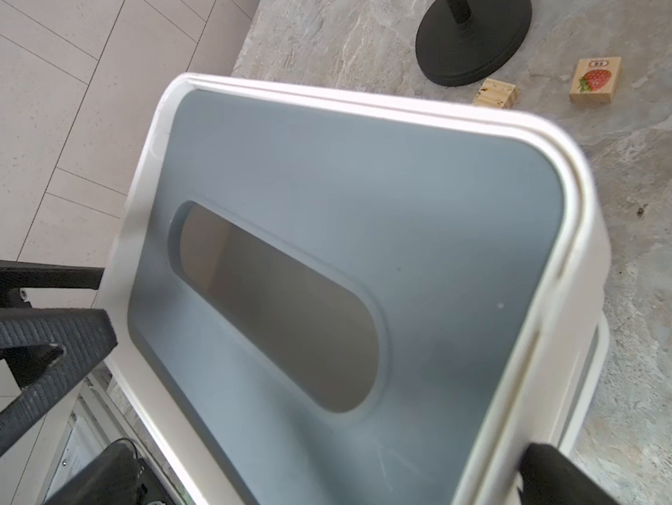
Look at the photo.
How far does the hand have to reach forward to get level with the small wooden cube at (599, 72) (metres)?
0.282 m
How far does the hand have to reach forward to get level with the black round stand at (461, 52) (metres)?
0.376 m
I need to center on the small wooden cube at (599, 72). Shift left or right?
Right
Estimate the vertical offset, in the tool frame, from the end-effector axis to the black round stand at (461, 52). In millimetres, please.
Up 63 mm
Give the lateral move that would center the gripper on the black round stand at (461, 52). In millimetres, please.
Right 132 mm
